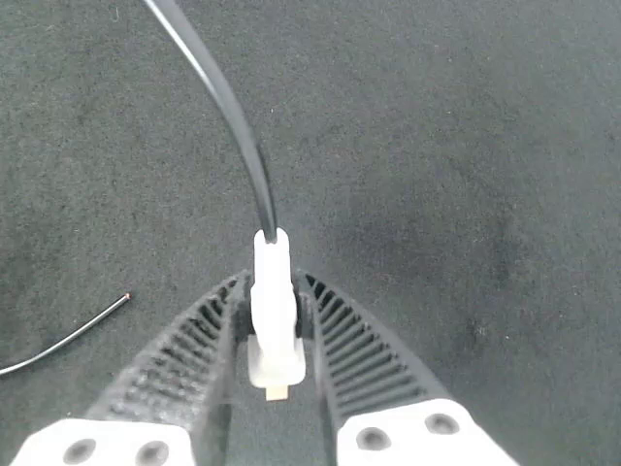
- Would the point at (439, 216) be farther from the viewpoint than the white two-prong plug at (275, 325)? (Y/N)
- Y
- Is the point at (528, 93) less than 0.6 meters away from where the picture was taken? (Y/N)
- Y
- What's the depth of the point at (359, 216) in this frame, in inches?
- 8.8 inches
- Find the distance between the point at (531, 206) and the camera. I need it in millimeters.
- 235 millimeters
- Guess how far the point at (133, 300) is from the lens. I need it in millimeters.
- 203 millimeters
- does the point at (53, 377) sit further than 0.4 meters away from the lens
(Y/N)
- N
